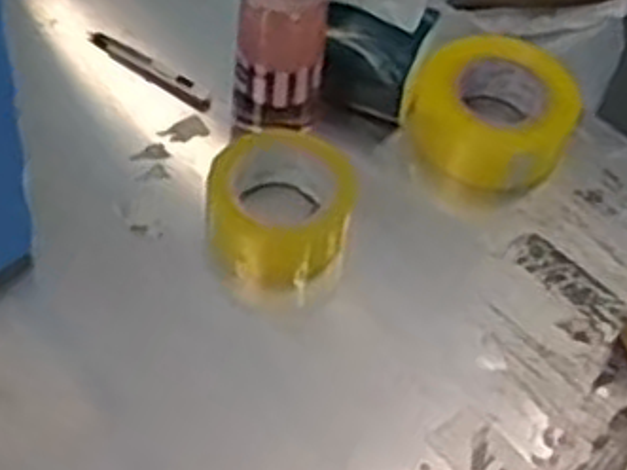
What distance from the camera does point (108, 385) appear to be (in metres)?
0.90

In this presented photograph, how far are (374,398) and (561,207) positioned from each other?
0.841 ft

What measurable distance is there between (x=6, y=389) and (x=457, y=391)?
0.34m

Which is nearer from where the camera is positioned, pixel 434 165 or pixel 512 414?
pixel 512 414

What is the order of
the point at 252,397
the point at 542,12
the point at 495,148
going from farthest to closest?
the point at 542,12
the point at 495,148
the point at 252,397

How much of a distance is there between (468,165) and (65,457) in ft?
1.38

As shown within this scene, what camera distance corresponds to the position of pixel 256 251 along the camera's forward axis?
94.6 centimetres

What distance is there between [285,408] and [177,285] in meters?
0.14

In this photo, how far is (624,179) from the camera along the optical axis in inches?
41.08

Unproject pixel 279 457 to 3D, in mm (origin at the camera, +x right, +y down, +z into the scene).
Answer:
(-25, 165, 870)

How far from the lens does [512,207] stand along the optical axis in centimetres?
101.8

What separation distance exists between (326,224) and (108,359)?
0.21m

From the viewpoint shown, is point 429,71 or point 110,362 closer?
point 110,362

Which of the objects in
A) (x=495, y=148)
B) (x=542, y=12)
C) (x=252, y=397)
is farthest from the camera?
(x=542, y=12)

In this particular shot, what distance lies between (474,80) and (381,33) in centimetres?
9.3

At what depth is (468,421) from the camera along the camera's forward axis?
892 millimetres

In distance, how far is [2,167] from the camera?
2.768 feet

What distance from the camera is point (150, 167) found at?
99.6cm

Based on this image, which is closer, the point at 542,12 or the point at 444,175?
the point at 444,175

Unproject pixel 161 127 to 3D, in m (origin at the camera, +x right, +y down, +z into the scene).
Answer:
(-0.133, -0.093, 1.021)

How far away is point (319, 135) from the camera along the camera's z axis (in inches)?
40.20

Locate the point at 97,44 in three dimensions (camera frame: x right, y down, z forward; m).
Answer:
(-0.196, -0.173, 1.057)

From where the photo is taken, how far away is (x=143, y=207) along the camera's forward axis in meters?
0.98
